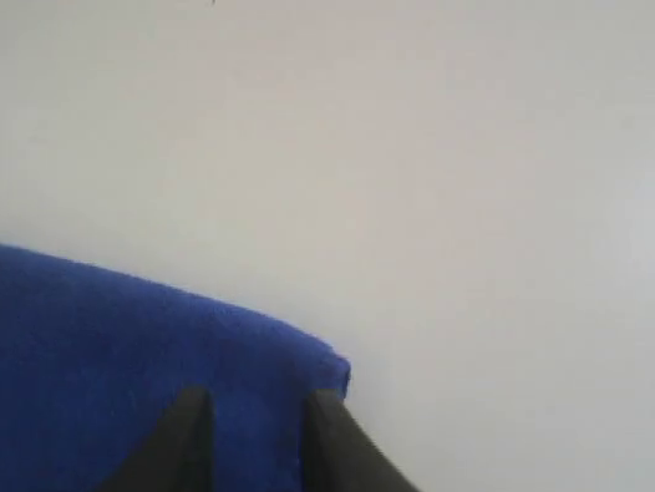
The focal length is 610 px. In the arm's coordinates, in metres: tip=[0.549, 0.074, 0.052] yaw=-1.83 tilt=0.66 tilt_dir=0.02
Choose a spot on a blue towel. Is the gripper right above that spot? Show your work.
Blue towel: at (16, 368)
Where the gripper would land: (276, 438)
Offset right in the picture ≈ -0.071 m
Offset up in the picture ≈ 0.018 m
Picture right, in the arm's axes = (cos(yaw), sin(yaw)) = (cos(-1.83), sin(-1.83)) = (-0.256, -0.967)
Picture up, in the arm's axes = (-sin(yaw), cos(yaw)) = (0.967, -0.256)
Move = offset right * picture right + offset up * picture up = -0.071 * (-0.256, -0.967) + 0.018 * (0.967, -0.256) = (0.036, 0.064) m
Target = tip + move = (0.549, 0.074) + (0.036, 0.064) = (0.585, 0.138) m
Distance to move = sqrt(0.036^2 + 0.064^2) = 0.073 m
Lined up (within 0.02 m)? 0.073 >= 0.02, so no
